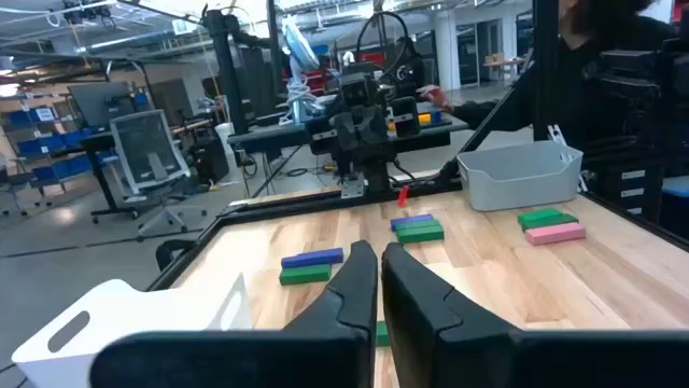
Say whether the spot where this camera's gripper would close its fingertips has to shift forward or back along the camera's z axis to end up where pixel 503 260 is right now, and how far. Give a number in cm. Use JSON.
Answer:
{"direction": "forward", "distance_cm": 36.6}

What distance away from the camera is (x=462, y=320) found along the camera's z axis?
0.061 metres

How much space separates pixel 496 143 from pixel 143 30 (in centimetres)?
518.7

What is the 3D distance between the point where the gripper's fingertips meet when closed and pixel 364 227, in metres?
0.547

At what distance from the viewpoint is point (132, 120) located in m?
3.055

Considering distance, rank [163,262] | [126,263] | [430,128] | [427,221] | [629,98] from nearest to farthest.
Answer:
[427,221] < [163,262] < [629,98] < [430,128] < [126,263]

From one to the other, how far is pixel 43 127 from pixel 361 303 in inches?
239.17

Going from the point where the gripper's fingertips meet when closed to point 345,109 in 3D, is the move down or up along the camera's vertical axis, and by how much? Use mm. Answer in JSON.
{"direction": "up", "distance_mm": 168}

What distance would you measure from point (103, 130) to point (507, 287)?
4239 mm

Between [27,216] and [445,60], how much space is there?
6.082 metres

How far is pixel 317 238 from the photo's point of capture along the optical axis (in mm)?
645

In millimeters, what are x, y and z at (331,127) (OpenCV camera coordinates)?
(-28, -120, 602)

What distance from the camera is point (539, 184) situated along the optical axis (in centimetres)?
60.0

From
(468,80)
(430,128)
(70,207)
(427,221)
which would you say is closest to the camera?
(427,221)

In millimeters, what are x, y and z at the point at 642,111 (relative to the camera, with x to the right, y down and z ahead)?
(606, -176, 709)

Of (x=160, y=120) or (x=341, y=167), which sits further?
(x=160, y=120)

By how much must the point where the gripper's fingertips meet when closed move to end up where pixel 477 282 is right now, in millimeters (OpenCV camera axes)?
(154, 89, 329)

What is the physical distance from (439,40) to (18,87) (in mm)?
5364

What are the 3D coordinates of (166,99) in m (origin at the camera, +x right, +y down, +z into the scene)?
(-2.427, -1.305, 4.640)

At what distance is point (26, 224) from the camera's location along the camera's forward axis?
4472mm

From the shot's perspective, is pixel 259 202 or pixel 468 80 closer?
pixel 259 202

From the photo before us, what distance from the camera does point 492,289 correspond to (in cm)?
42.2

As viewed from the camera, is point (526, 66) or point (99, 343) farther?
point (526, 66)

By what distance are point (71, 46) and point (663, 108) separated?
5.962 m

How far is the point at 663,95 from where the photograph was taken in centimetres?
68.2

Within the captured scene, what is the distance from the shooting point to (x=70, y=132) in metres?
4.644

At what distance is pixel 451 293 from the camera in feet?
0.235
